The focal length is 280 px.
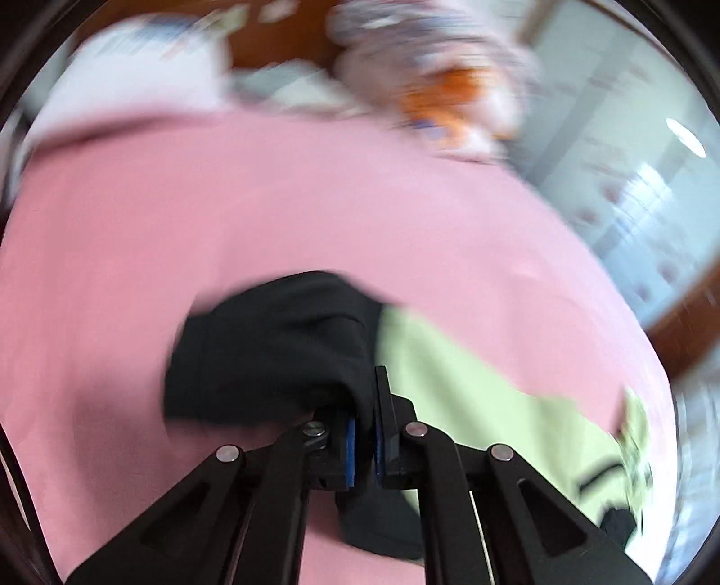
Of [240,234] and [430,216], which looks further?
[430,216]

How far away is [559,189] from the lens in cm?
135.4

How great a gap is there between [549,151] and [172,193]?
2.014 m

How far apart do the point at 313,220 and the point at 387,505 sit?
262 mm

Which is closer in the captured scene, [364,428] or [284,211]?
[364,428]

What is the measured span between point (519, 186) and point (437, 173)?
27.38 inches

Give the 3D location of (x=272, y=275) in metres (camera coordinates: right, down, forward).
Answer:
(-0.070, -0.025, 0.217)

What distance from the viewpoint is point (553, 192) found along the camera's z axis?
139.6cm

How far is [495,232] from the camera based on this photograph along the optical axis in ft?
1.582

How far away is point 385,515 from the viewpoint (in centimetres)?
12.4

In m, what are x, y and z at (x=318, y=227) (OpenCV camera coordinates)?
(-0.042, -0.080, 0.276)

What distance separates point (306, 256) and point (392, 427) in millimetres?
193

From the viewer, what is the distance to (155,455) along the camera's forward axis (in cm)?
10.3

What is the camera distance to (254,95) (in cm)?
39.4

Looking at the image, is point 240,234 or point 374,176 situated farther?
point 374,176

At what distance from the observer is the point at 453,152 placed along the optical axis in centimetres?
68.3

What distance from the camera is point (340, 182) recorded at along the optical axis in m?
0.352
